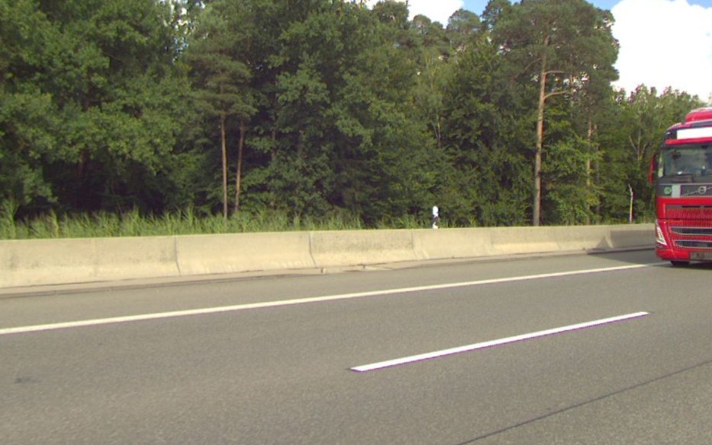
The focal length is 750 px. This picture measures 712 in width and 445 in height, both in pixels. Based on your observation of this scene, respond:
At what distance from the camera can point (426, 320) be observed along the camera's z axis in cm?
965

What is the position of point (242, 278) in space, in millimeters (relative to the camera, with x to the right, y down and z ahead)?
(-2188, 1033, 14225)

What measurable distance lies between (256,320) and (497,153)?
56.2 metres

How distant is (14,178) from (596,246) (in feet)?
64.9

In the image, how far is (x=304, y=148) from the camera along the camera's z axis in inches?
1921

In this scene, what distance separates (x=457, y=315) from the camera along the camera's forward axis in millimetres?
10244

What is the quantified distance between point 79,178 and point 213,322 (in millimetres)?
44623

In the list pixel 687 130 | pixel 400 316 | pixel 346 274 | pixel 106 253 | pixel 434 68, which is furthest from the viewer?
pixel 434 68

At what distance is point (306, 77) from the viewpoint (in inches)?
1694

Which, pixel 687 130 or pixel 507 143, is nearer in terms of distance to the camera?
pixel 687 130

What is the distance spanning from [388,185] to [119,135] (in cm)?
2924

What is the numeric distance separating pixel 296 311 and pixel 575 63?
59353mm

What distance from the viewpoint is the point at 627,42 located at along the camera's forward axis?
78526mm

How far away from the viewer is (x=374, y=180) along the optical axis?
5764cm

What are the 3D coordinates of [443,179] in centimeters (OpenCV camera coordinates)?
(732, -354, 6560)

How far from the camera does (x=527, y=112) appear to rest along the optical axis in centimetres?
6519

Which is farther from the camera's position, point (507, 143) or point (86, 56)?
point (507, 143)

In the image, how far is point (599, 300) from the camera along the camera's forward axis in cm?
1210

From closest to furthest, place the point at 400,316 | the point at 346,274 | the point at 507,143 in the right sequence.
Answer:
1. the point at 400,316
2. the point at 346,274
3. the point at 507,143

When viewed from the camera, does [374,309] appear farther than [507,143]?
No

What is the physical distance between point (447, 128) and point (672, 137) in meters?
52.7

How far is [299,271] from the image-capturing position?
15384mm

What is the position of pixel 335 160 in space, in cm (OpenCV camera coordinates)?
(-143, -392, 5006)
